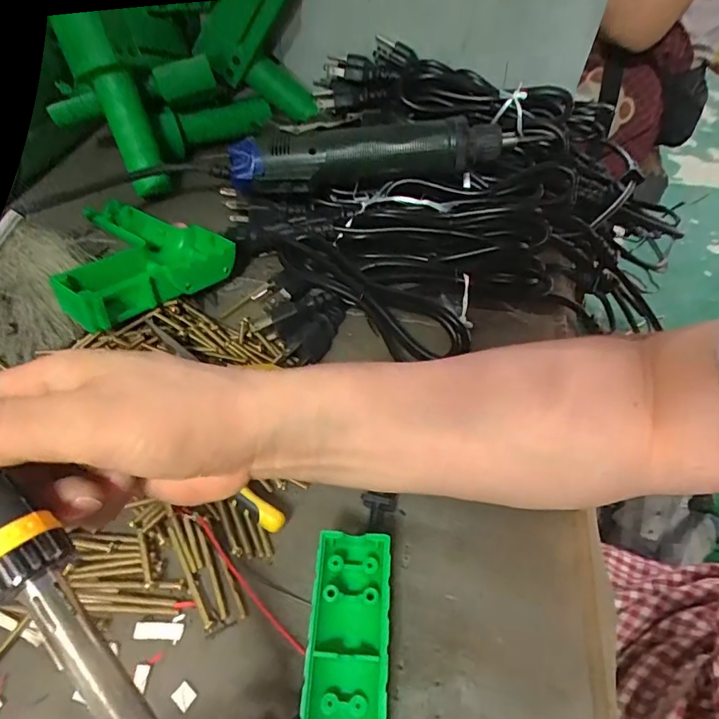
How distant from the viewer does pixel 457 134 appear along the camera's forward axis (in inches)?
15.16

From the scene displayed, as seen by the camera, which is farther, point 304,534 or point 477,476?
point 304,534

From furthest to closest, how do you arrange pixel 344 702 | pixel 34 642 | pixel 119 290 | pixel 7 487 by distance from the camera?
pixel 119 290, pixel 34 642, pixel 344 702, pixel 7 487

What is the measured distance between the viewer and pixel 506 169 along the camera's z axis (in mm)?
420

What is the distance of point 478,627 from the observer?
0.785ft

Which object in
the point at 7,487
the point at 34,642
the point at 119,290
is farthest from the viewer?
the point at 119,290

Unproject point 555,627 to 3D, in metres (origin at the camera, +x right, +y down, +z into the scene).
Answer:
(0.095, 0.130, 0.240)

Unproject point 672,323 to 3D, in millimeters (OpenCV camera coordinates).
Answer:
(953, -109, 1508)

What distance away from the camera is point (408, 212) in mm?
407

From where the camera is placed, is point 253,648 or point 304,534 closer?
point 253,648

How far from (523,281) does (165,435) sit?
30.2cm

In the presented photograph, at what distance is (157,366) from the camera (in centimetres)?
17.2

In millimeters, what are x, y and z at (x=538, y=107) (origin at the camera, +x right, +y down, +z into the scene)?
(167, -235, 462)

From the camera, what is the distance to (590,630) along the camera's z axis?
9.56 inches

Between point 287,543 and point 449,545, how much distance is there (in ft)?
0.283

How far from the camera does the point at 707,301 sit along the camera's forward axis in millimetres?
1479

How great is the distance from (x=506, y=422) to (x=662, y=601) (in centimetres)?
23.2

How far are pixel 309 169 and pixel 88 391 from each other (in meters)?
0.297

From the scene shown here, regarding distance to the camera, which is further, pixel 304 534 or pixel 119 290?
pixel 119 290

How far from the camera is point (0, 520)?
148 mm

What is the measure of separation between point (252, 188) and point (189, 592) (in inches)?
12.24

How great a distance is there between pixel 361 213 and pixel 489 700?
0.343m

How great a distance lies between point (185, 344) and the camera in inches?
13.05
